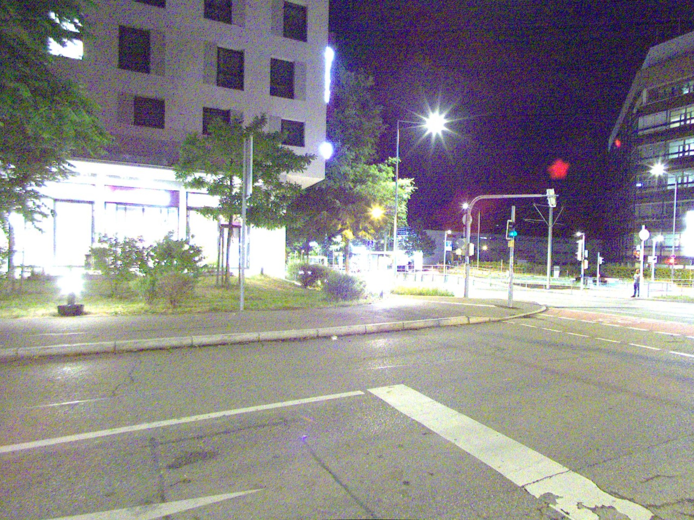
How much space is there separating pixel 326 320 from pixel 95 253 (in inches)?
254

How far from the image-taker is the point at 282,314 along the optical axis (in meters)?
9.11

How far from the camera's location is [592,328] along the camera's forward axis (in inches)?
368

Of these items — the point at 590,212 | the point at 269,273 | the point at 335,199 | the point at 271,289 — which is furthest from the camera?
the point at 590,212

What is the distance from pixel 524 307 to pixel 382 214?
19.0m

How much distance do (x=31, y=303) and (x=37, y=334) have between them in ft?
10.1

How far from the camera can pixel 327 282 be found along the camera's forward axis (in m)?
12.4

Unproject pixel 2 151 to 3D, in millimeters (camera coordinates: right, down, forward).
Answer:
(-7171, -2168, 9409)

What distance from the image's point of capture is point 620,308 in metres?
14.6

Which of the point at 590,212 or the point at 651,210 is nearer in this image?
the point at 590,212

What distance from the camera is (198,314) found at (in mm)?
8600

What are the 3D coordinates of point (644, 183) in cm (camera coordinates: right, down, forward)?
(3976, -981, 5472)

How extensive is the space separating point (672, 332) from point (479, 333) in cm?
472

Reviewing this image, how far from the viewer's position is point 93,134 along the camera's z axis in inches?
317

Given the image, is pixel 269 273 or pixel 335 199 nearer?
pixel 269 273

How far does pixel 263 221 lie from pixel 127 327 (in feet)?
29.1

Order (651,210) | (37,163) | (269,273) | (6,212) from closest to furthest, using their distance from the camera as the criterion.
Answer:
(6,212)
(37,163)
(269,273)
(651,210)

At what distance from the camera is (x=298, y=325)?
8.10 meters

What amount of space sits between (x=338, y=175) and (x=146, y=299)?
21912mm

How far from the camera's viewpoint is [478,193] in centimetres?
2207

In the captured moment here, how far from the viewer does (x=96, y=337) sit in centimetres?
656

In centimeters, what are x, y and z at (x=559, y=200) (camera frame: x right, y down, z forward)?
(1744, -465, 3400)

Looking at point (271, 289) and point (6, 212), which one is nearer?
point (6, 212)
